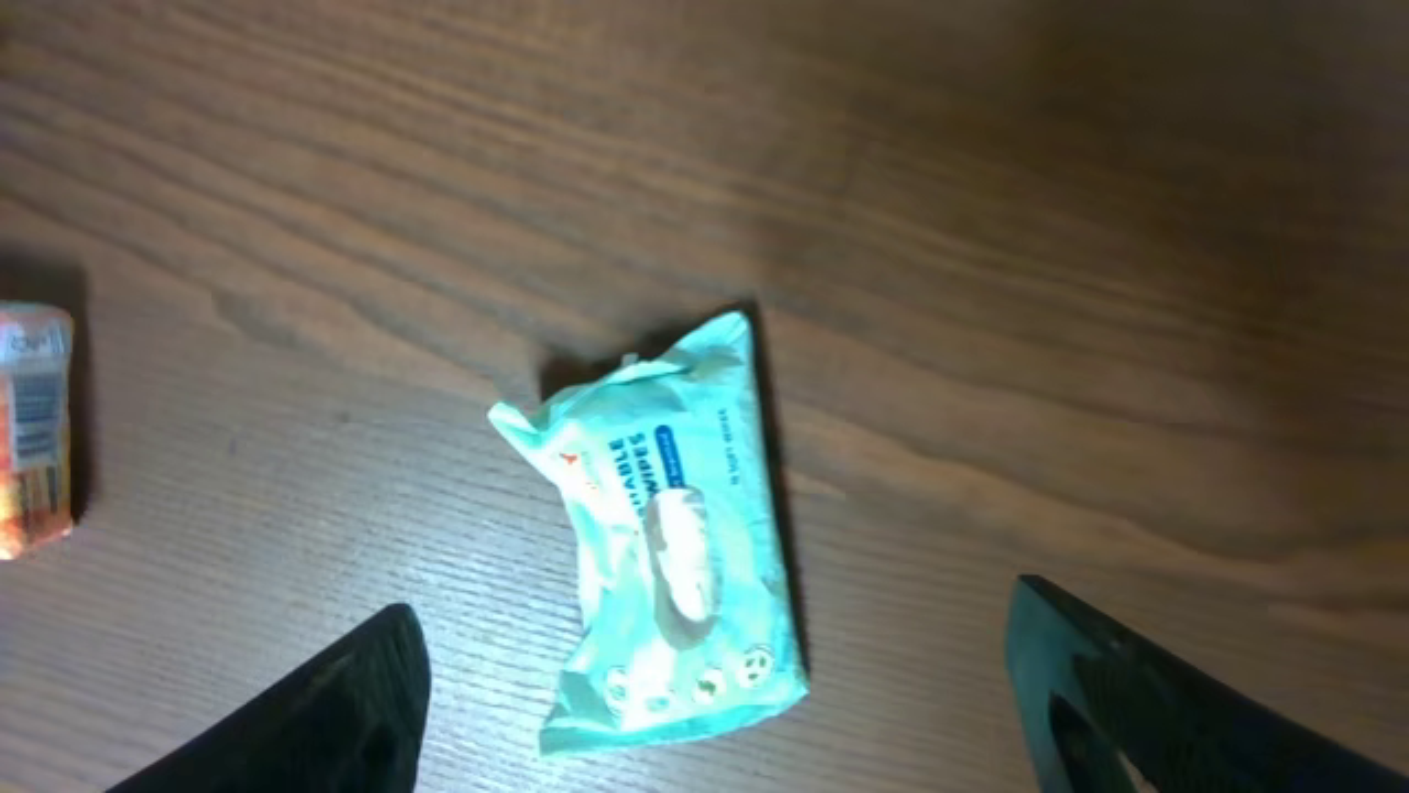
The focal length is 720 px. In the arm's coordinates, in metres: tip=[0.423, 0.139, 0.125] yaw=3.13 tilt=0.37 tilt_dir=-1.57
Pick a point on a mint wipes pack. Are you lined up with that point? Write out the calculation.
Mint wipes pack: at (643, 441)
Spot straight below the gripper: (702, 501)
Gap right in the picture ≈ -0.015 m
Gap up in the picture ≈ 0.016 m
Picture right, in the arm's axes = (cos(yaw), sin(yaw)) = (cos(3.13), sin(3.13)) = (-1.000, 0.012)
Picture up, in the arm's axes = (-sin(yaw), cos(yaw)) = (-0.012, -1.000)
Move = gap right × picture right + gap up × picture up = -0.015 × (-1.000, 0.012) + 0.016 × (-0.012, -1.000) = (0.015, -0.016) m
New position = tip + move = (0.423, 0.139) + (0.015, -0.016) = (0.438, 0.123) m
Distance to move = √(0.015² + (-0.016)²) = 0.022 m
Lined up (within 0.02 m)? 0.022 ≥ 0.02, so no
